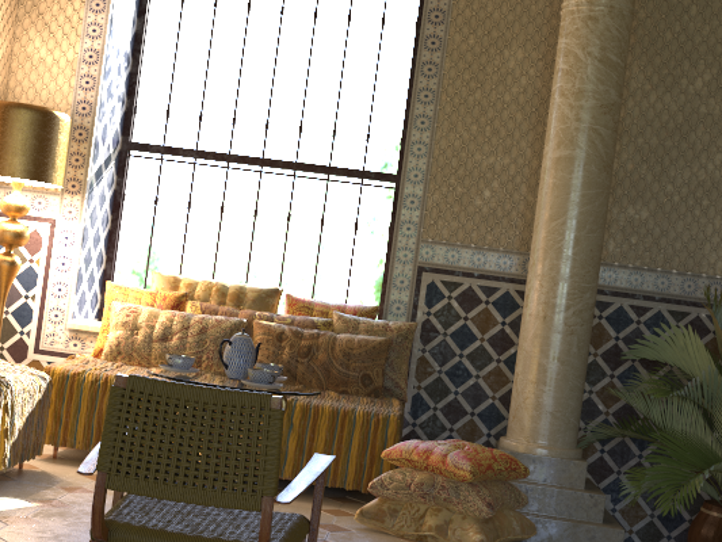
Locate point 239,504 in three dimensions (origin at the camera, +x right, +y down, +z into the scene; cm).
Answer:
(-43, 82, 418)

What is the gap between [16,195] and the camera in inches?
393

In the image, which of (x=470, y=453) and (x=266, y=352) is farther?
(x=266, y=352)

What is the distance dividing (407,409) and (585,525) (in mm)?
2033

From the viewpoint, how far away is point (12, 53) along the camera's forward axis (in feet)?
35.7

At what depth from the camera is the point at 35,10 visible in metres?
10.9

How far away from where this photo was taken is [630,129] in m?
10.5

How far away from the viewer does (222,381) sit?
7.22 meters

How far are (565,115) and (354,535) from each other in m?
3.85

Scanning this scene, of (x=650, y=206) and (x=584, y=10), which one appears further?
(x=650, y=206)

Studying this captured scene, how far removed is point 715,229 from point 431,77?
2.80 m

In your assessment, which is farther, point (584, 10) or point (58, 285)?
point (58, 285)

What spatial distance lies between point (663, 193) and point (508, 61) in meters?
1.77

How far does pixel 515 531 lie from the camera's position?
8.51m

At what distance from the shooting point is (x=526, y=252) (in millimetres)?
10556

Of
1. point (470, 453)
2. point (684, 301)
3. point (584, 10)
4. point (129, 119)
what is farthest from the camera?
point (129, 119)

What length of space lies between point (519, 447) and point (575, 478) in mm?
494

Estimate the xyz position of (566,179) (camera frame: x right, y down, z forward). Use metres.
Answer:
(1.64, -0.73, 9.65)

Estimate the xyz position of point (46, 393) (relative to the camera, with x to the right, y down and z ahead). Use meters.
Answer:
(-2.33, 0.91, 8.82)

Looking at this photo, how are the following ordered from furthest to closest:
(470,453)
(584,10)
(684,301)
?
(684,301)
(584,10)
(470,453)

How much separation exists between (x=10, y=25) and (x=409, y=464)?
18.1 ft

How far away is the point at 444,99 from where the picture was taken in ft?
34.9

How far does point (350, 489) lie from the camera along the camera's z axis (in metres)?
9.26
